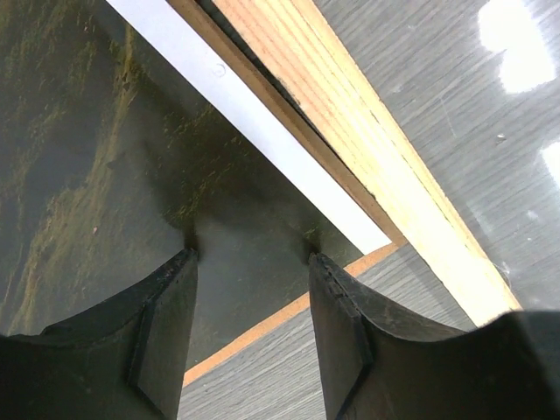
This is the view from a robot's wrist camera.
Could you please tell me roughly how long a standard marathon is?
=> About 42.2 kilometres
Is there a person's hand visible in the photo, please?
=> No, there is no person's hand in view.
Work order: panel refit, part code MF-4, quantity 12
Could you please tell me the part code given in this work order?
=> MF-4
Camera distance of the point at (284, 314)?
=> 171 mm
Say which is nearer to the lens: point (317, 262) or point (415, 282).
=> point (317, 262)
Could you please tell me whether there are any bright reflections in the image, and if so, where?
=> Yes, at the upper right.
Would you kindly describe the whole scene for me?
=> Two black gripper fingers reach in from the bottom of the view over a dark, flat panel with yellowish-brown streaks and a thin orange-brown edge. A white strip, a brown strip and a pale wooden bar run diagonally across the upper part. Grey wood-grain surface shows at the lower right, and a shiny grey surface shows at the upper right.
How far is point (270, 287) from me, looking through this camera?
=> 162 mm
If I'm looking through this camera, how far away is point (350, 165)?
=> 116 mm
